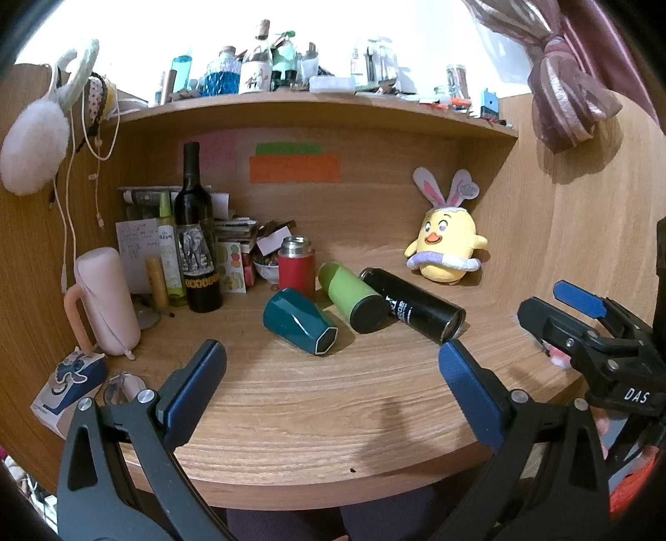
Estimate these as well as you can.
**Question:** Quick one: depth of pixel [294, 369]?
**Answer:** around 30.9 cm

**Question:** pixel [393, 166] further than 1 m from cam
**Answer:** no

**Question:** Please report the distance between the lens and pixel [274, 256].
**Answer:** around 52.4 cm

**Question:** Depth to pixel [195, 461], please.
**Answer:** around 16.4 cm

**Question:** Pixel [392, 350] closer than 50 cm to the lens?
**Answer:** yes

